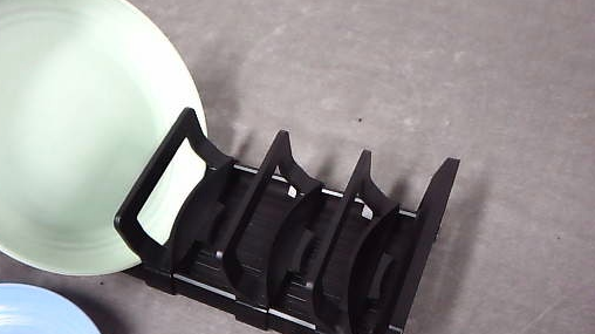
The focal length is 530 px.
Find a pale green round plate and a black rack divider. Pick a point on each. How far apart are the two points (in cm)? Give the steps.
Pale green round plate: at (53, 89), depth ≈ 36.7 cm
Black rack divider: at (294, 285), depth ≈ 35.8 cm
Gap across the image ≈ 21.4 cm
Depth gap = 36.7 - 35.8 = 0.9 cm
Distance = √(gap across the image² + depth gap²) = √(21.4² + 0.9²) = 21.4 cm
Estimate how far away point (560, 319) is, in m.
0.333
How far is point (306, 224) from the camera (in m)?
0.380
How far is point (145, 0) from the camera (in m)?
0.569
